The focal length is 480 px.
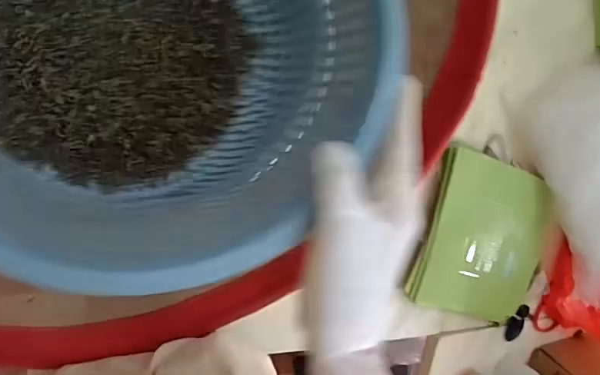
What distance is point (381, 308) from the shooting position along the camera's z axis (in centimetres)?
25.7

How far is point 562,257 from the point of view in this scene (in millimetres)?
747

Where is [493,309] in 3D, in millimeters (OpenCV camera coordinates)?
(327, 180, 718)

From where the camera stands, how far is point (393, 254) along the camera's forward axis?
0.26 m

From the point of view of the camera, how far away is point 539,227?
72.4 cm

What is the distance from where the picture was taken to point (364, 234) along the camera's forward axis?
0.822 feet

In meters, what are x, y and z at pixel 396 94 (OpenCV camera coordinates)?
(0.059, -0.057, 0.279)

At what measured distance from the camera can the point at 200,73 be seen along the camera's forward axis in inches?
13.11

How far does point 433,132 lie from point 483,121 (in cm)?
27.5

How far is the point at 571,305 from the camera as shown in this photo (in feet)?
2.51

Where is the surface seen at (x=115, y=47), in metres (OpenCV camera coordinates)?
(-0.124, -0.105, 0.312)

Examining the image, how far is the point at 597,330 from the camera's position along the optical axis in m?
0.76

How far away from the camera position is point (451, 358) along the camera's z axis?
73.9 centimetres
